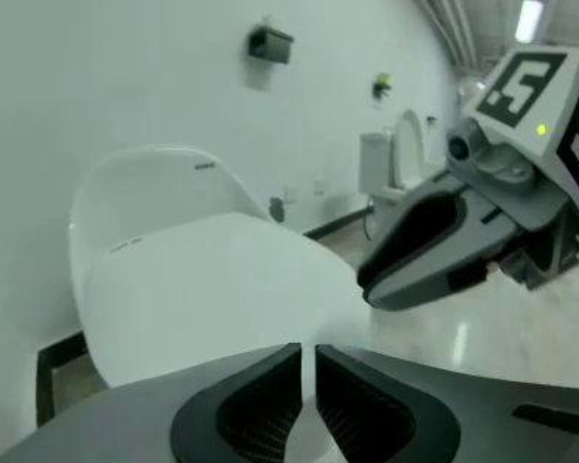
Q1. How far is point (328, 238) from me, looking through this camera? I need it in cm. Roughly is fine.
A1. 151cm.

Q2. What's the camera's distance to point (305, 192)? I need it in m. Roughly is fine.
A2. 1.28m.

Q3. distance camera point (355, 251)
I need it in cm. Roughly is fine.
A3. 132cm.

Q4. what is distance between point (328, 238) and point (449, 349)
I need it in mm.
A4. 1016mm.

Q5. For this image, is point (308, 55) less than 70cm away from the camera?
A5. No.

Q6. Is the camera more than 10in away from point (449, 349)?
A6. Yes.

